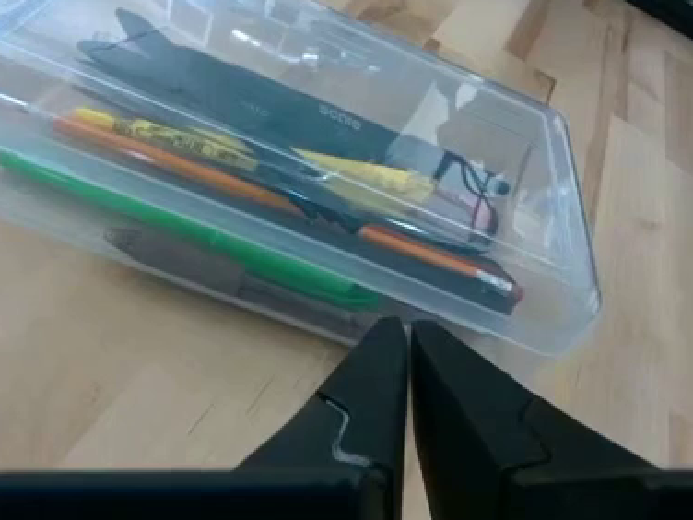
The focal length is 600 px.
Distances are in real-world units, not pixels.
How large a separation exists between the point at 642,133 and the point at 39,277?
41.7cm

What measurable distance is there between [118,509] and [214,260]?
0.177m

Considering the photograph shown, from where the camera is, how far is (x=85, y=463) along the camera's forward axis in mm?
166

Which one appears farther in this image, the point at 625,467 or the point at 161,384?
the point at 161,384

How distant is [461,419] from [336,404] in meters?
0.015

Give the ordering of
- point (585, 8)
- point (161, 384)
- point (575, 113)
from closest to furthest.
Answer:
point (161, 384) < point (575, 113) < point (585, 8)

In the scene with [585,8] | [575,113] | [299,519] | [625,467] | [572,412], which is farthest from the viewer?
[585,8]

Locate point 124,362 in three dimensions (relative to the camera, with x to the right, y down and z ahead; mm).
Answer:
(-70, 32, 188)

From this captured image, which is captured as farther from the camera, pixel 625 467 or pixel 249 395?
pixel 249 395

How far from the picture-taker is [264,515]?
0.036 meters

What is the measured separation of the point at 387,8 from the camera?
423 millimetres

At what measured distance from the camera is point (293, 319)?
0.217 metres

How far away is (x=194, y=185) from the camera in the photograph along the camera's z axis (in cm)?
17.3

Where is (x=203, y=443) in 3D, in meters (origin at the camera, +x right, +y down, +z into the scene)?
(-0.043, 0.055, 0.181)

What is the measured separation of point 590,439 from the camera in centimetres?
6.4

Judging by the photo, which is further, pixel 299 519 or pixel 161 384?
pixel 161 384

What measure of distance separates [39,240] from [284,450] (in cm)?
17.7

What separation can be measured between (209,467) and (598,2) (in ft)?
2.127

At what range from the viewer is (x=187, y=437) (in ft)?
0.591

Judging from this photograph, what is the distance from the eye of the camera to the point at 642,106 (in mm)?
479

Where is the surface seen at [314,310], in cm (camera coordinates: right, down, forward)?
(-1.2, 1.8, 21.8)

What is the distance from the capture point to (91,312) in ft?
0.641

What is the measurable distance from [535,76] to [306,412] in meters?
0.421
